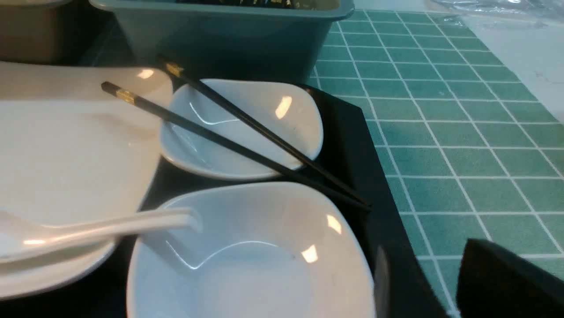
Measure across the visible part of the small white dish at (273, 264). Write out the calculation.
Actual size ≈ 12.8 cm
Edges: (133, 250), (361, 250)
Size in the image = 361 - 133 = 228 px
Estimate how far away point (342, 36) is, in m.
0.531
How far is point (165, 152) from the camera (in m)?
0.285
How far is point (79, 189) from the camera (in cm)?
28.3
